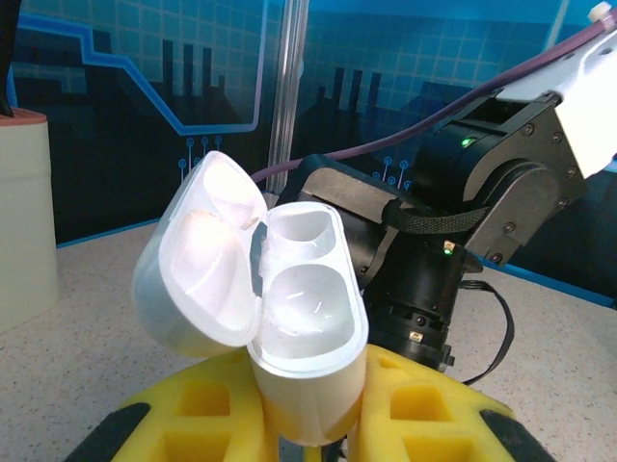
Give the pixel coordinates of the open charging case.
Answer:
(308, 308)

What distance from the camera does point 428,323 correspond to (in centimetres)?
21.7

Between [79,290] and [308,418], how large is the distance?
468 millimetres

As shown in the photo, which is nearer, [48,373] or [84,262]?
[48,373]

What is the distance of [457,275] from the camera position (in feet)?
0.745

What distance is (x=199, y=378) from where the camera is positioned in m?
0.069

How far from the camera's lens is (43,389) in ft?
1.013

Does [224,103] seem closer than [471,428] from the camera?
No

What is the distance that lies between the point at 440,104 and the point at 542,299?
39.4 centimetres

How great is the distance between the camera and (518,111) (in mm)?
204

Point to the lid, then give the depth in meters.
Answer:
(198,274), 0.059 meters

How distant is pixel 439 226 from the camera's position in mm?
194

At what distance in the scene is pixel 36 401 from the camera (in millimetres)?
298

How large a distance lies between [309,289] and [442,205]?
0.165 metres

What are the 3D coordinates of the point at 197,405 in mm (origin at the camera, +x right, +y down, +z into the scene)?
(-20, 32, 68)

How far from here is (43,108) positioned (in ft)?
1.613

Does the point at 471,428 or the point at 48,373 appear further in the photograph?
the point at 48,373

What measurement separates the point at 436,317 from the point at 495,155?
0.095 meters

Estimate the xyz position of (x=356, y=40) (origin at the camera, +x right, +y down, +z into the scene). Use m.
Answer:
(0.099, -0.394, 0.774)
